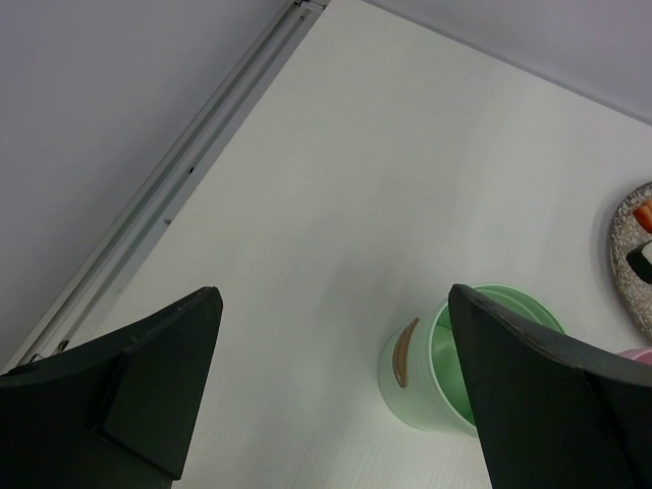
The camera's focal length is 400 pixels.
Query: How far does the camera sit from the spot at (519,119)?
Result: 54.3 centimeters
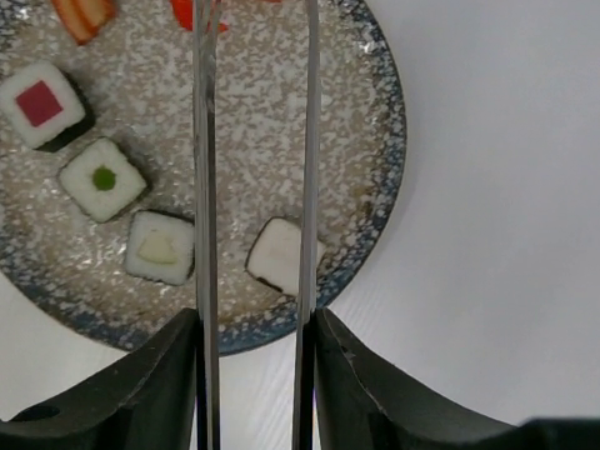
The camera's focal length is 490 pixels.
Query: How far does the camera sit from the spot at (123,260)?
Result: 30.8 centimeters
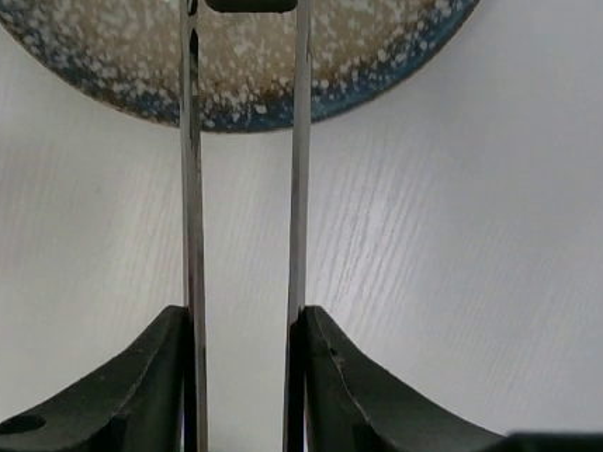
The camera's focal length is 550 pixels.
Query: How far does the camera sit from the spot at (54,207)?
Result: 28.7 centimeters
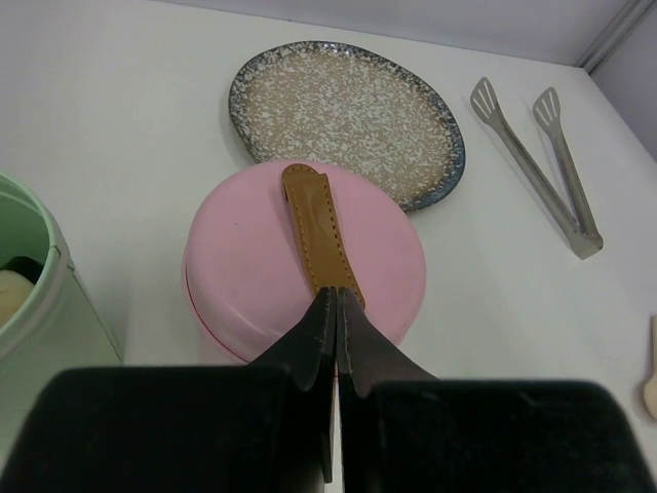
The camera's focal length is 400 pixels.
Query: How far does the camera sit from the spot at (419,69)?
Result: 58.0 centimeters
